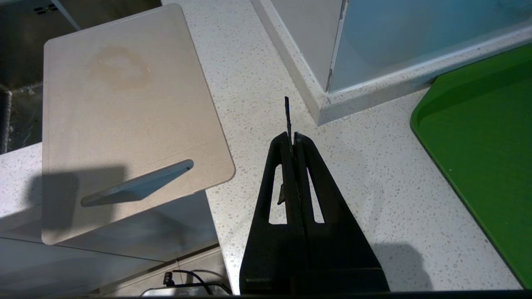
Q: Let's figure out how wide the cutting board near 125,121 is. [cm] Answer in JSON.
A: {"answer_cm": 24.7}
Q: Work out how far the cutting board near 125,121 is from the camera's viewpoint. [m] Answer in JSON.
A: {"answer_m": 0.395}
